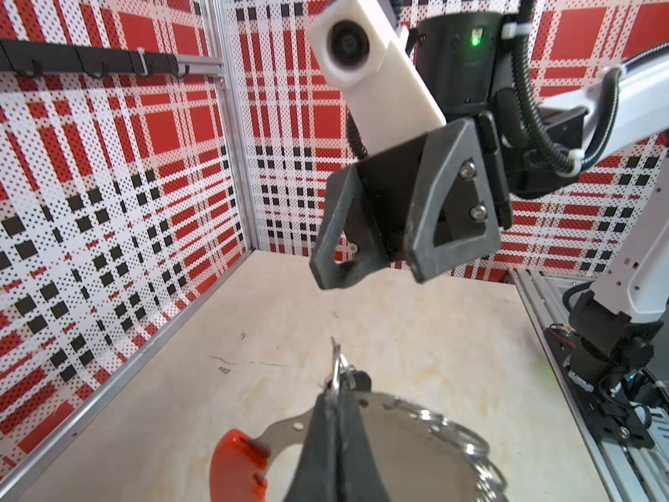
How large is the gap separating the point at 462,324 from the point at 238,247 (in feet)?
2.075

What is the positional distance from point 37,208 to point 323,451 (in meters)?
0.533

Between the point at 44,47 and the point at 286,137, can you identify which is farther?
the point at 286,137

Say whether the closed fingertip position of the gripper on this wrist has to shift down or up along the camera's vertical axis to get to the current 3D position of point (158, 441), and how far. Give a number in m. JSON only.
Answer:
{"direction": "down", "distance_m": 0.205}

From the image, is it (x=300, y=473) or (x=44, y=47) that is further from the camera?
(x=44, y=47)

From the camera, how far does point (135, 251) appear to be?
21.75 inches

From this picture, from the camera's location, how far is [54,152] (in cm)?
40.1

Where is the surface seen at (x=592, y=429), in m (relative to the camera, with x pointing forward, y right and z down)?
(0.396, 0.362, 0.235)

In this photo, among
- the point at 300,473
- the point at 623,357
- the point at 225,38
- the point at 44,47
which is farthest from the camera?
the point at 225,38

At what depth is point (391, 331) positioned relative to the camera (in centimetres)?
56.7

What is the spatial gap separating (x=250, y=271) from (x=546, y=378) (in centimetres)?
66.0

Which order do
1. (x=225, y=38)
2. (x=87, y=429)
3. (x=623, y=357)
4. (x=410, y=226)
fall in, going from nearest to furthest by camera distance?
(x=410, y=226), (x=623, y=357), (x=87, y=429), (x=225, y=38)

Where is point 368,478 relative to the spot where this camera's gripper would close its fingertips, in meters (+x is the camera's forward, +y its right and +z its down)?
(-0.032, 0.008, -0.003)

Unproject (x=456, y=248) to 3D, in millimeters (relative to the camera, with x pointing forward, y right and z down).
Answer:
(124, 54, -1)

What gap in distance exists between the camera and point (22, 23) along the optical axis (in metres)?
0.345

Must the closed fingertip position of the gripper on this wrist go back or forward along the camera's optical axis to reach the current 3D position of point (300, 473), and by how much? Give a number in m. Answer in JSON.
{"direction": "back", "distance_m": 0.031}

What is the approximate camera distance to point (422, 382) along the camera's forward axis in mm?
472

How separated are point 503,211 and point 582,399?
0.452m

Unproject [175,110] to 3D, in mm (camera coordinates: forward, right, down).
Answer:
(582, -328, -272)

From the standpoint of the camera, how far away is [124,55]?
1.410ft

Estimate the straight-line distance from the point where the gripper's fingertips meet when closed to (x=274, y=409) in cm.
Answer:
40.2

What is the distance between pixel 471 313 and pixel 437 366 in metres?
0.169

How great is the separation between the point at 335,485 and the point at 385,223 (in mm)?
143

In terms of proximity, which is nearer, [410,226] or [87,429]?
[410,226]

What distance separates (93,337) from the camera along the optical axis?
0.498m

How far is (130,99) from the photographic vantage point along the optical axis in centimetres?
49.0

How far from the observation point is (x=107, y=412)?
0.447 m
